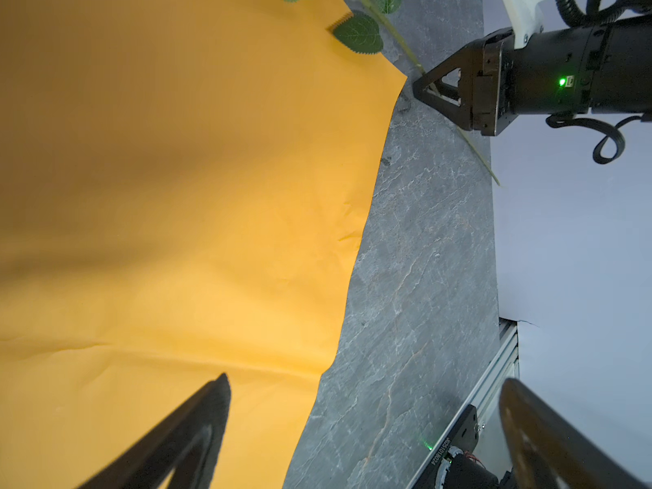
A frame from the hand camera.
(1) If I'm looking through this camera, how far away is the spot at 352,255?
Solution: Depth: 24.3 centimetres.
(2) Quick check: how far is the spot at 76,307 from the spot at 199,329?
Solution: approx 5.5 centimetres
(3) Farther one, the spot at 76,307 or the spot at 457,98?
Solution: Farther: the spot at 457,98
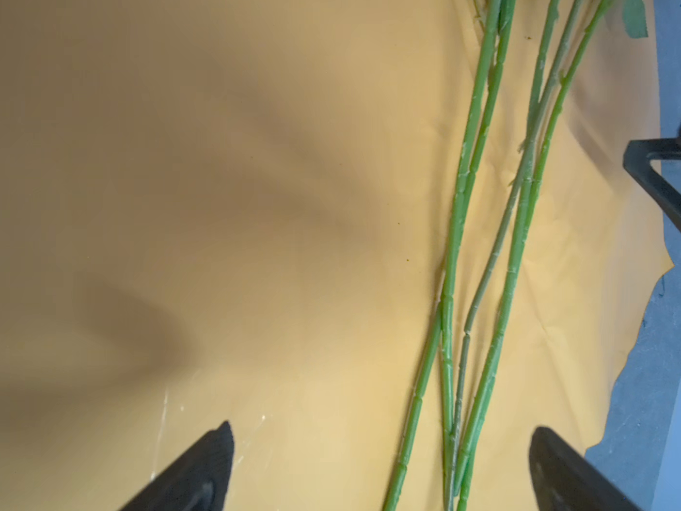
(4) If I'm looking through this camera, how far away is the spot at 409,116?
Solution: Depth: 15.8 centimetres.
(5) Quick check: how far is the spot at 591,439 from the spot at 409,116?
Solution: approx 35.1 centimetres
(6) Farther one, the spot at 261,346 or the spot at 558,475?
Solution: Farther: the spot at 261,346
